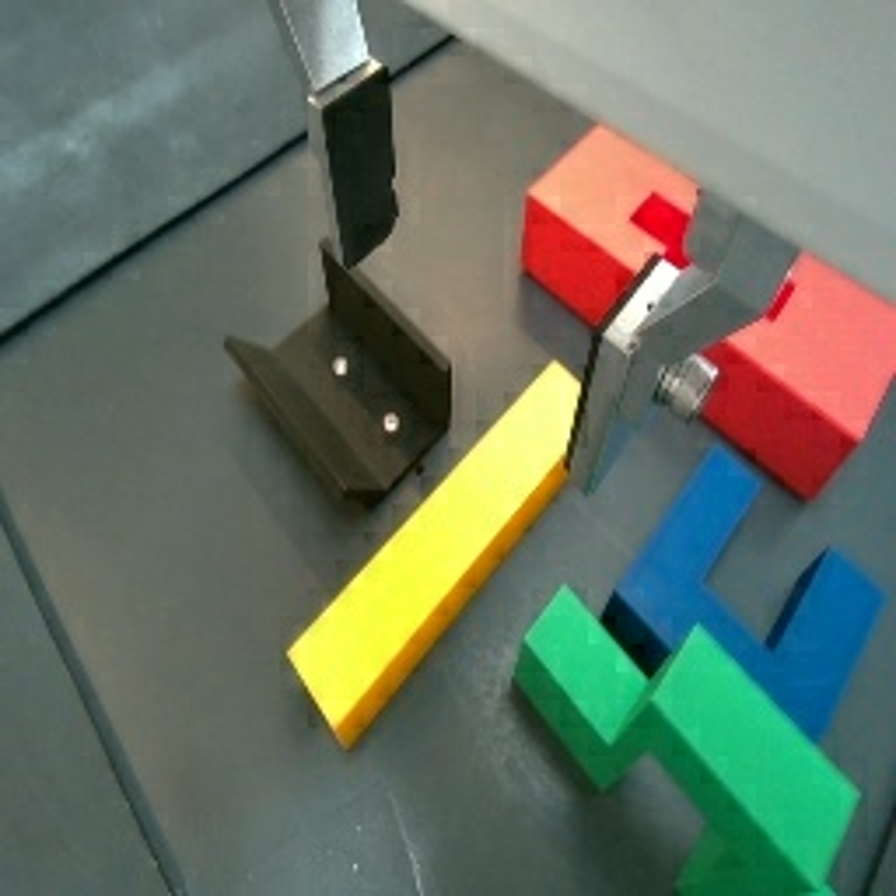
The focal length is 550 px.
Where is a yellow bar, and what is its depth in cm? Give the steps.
Location: (362, 649)
Edges: (411, 520), (483, 580)
Size in pixels = sqrt((483 - 411)**2 + (580 - 520)**2) = 94 px
Real size ~ 4.8 cm
Distance from the camera = focal length * real size / size in pixels = 550 * 4.8 / 94 = 28.1 cm
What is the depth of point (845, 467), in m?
0.346
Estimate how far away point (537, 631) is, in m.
0.255
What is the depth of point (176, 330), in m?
0.397
